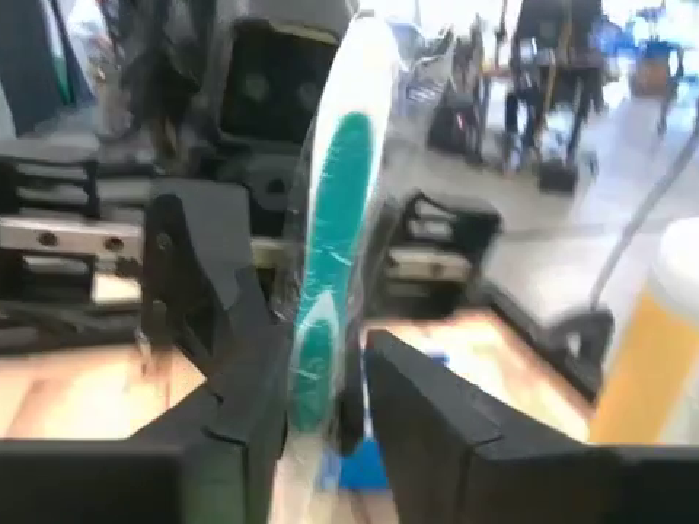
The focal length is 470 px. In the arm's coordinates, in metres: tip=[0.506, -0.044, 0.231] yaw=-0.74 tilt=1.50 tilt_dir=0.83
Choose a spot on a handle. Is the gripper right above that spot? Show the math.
Handle: pixel (318, 342)
Going straight down, the gripper lands at: (334, 344)
Offset right in the picture ≈ -0.005 m
Offset up in the picture ≈ -0.008 m
Picture right, in the arm's axes = (cos(yaw), sin(yaw)) = (cos(-0.74), sin(-0.74)) = (0.738, -0.674)
Picture up, in the arm's axes = (-sin(yaw), cos(yaw)) = (0.674, 0.738)
Move = offset right × picture right + offset up × picture up = -0.005 × (0.738, -0.674) + (-0.008) × (0.674, 0.738) = (-0.009, -0.003) m
Goal = tip + move = (0.506, -0.044) + (-0.009, -0.003) = (0.497, -0.047) m
Distance to move = √((-0.009)² + (-0.003)²) = 0.009 m
Lined up (within 0.02 m)? 0.009 < 0.02, so yes
